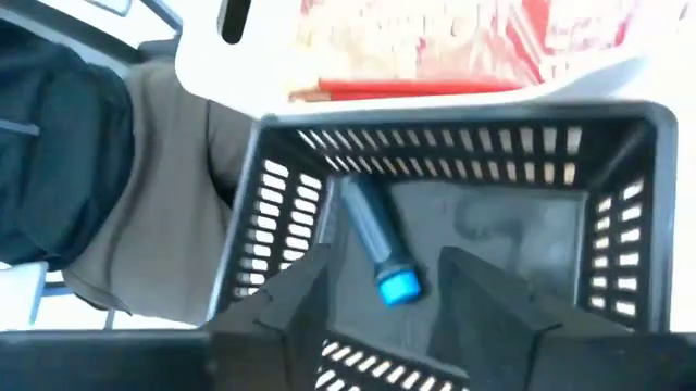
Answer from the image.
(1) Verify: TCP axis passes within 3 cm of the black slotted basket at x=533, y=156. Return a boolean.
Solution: False
